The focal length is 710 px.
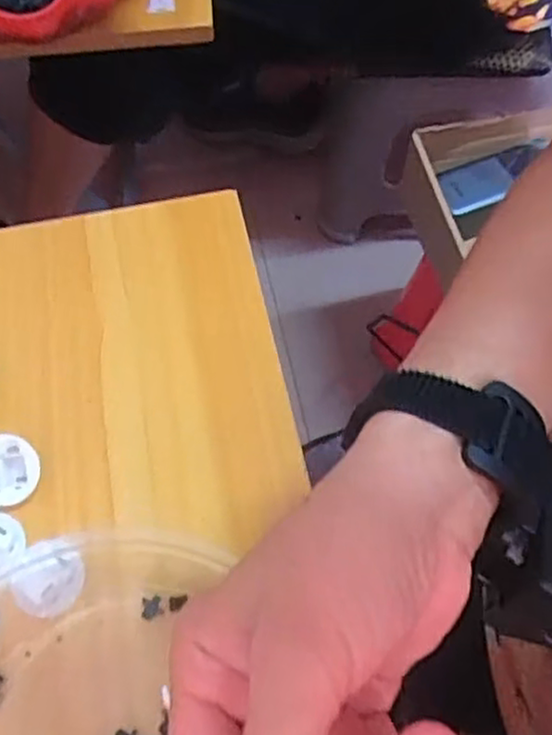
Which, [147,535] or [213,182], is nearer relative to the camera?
[147,535]

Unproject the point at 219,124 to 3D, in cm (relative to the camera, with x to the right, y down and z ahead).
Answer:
(-8.6, -37.4, 106.3)

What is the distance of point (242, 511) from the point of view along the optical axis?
0.351 meters

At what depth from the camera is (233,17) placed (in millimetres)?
696

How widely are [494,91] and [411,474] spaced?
71.7 centimetres

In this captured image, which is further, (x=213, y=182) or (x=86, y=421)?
(x=213, y=182)

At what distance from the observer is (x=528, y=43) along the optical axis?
2.416 ft

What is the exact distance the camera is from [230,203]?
43.0 cm

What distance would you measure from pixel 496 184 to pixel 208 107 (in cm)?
51.0

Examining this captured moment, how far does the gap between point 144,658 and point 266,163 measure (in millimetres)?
952

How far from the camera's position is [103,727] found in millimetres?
299

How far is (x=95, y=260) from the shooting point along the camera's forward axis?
41.2cm

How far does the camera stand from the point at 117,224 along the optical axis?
42.5cm

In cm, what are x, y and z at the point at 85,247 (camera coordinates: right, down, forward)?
(-11.4, -7.2, 41.4)

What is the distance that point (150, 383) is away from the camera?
382mm

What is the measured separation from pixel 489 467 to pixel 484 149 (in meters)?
0.582

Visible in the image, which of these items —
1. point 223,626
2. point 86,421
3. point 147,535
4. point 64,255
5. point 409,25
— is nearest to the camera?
point 223,626

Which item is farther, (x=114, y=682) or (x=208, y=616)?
(x=114, y=682)

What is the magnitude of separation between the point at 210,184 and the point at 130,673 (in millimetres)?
981

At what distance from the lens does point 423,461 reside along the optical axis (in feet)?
0.728

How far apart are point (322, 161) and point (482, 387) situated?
0.957 m

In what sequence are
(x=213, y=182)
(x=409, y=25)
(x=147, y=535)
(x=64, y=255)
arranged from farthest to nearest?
(x=213, y=182) → (x=409, y=25) → (x=64, y=255) → (x=147, y=535)

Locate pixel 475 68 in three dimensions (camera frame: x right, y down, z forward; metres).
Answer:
(0.217, -0.328, 0.772)
